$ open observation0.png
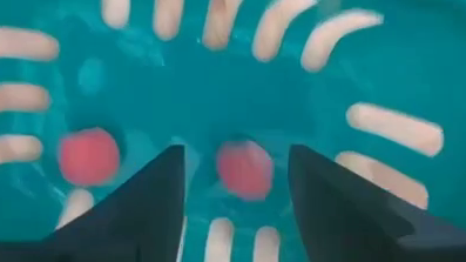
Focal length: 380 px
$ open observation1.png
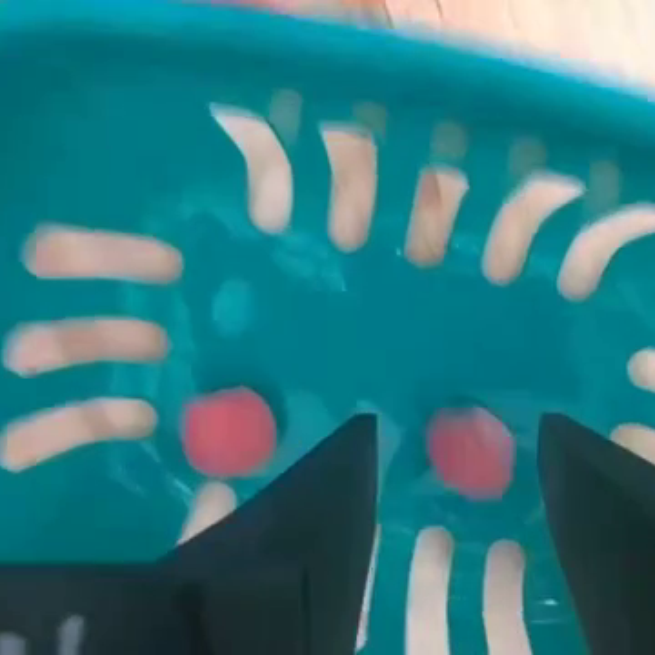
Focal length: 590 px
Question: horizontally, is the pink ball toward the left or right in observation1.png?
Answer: Left

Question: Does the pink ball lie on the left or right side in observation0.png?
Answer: Left

